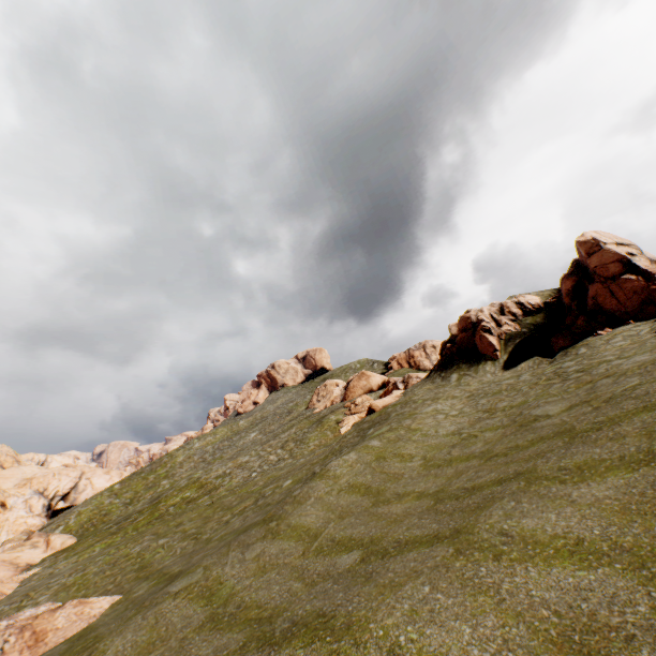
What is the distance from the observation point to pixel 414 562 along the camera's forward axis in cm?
667

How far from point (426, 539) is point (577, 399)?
34.3 ft

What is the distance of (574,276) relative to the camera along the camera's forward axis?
27.5m

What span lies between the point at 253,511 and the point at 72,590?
12133 millimetres

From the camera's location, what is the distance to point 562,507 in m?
6.64

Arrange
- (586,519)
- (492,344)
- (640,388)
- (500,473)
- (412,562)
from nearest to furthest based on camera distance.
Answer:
(586,519)
(412,562)
(500,473)
(640,388)
(492,344)

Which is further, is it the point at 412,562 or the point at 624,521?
the point at 412,562

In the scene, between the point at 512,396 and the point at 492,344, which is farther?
the point at 492,344

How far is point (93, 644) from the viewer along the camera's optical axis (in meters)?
9.78

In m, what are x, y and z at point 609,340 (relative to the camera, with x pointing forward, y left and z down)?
(21.86, -17.99, 0.85)

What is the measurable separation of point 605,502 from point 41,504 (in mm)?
92609

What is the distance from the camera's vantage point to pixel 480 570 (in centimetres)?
554

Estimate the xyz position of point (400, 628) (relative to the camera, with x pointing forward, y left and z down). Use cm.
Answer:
(486, -103, 430)

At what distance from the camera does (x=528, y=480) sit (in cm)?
828

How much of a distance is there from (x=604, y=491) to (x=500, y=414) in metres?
11.8

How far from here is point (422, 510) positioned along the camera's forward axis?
1004 centimetres

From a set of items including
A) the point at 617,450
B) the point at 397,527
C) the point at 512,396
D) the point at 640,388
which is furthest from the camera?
the point at 512,396

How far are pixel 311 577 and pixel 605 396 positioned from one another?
39.4 feet

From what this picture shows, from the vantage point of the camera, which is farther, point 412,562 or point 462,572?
point 412,562

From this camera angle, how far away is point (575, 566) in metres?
5.01

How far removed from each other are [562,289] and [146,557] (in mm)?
37176

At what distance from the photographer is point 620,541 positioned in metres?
5.20

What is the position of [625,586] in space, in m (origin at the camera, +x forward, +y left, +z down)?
(4.36, -3.81, 3.33)
